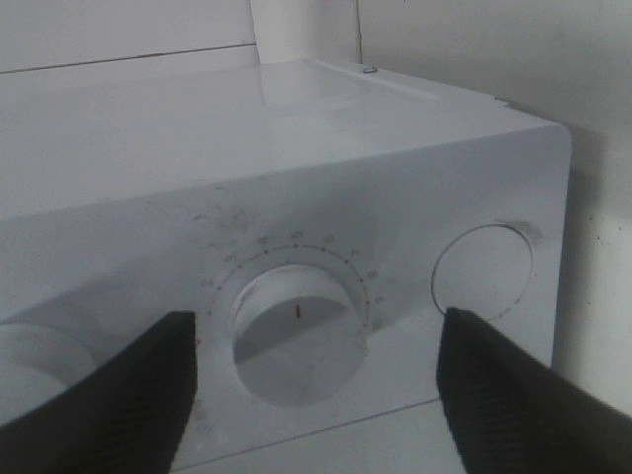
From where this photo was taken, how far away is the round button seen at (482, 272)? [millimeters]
About 157 millimeters.
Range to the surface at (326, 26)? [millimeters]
The camera is 452 millimeters from the surface at (326, 26).
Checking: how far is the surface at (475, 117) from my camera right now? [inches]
Approximately 6.3 inches.
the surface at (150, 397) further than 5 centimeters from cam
Yep
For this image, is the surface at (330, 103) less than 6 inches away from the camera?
Nope
